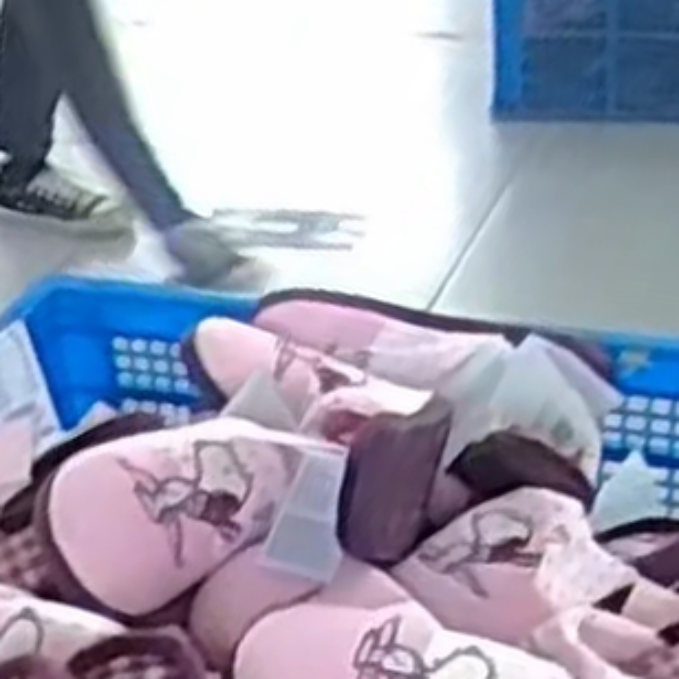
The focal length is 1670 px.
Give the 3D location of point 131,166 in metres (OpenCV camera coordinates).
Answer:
(-0.311, -0.259, 2.498)

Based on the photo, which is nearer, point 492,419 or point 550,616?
point 550,616

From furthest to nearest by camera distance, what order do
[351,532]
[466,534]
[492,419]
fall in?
[492,419] > [466,534] > [351,532]

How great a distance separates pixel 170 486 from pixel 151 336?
0.414 metres

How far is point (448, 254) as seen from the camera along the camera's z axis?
2.837 meters

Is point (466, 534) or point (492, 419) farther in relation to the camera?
point (492, 419)

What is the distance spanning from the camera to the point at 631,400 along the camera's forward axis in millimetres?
1216

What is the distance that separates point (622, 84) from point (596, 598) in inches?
77.83

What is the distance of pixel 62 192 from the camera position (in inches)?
102.87

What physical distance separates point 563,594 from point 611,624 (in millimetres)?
36

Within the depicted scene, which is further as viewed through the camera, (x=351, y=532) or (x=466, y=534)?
(x=466, y=534)

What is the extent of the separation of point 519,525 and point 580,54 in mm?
1942

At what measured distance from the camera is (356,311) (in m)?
1.178

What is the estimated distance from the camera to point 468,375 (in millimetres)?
1153

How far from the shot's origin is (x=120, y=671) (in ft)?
2.612

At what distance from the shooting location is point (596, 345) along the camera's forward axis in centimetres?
119.5

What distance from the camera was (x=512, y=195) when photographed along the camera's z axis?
284.8 cm

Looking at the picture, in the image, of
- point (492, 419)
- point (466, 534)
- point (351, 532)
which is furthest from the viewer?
point (492, 419)

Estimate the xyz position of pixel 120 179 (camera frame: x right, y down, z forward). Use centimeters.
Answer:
(-33.1, -24.2, 252.2)

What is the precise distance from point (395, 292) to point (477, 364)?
1657 millimetres

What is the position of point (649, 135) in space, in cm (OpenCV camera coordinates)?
(50.2, -33.2, 283.4)

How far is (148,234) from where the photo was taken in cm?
249.0
